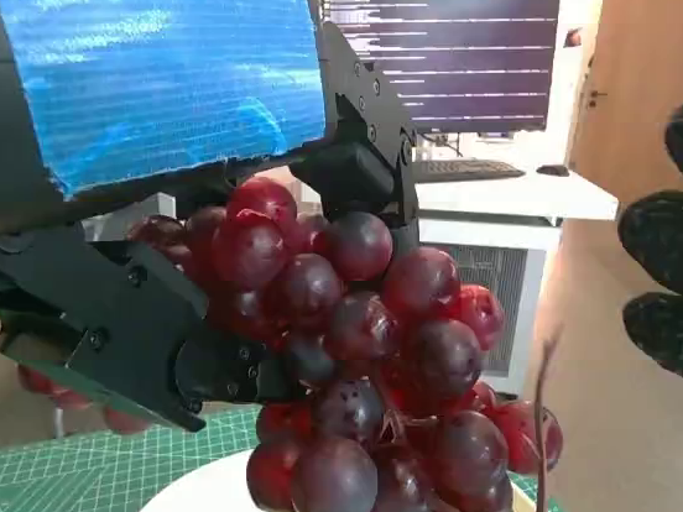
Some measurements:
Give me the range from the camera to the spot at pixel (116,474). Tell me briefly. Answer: The camera sees the spot at pixel (116,474) at a depth of 351 mm.
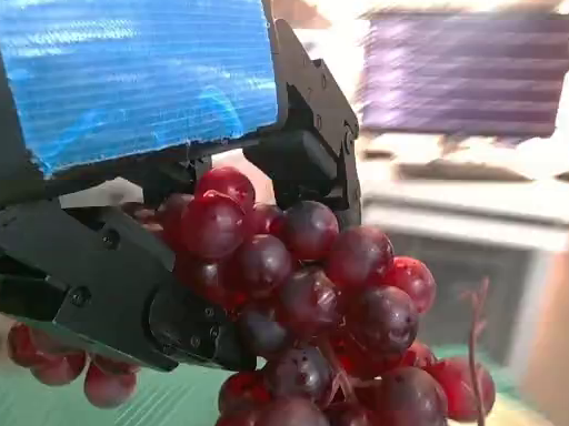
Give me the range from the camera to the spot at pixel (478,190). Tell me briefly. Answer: The camera sees the spot at pixel (478,190) at a depth of 1142 mm.
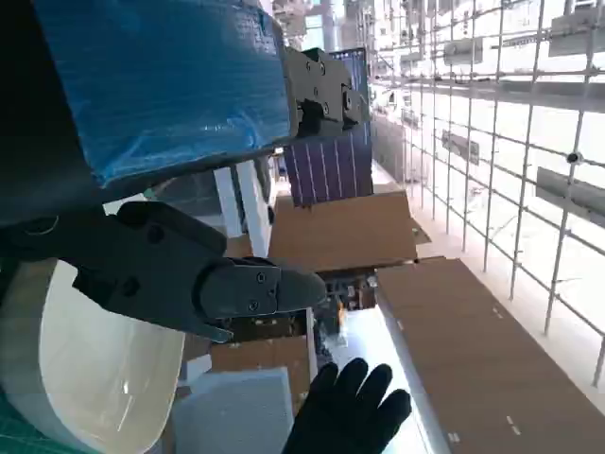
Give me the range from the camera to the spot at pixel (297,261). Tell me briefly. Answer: The camera sees the spot at pixel (297,261) at a depth of 4135 mm.
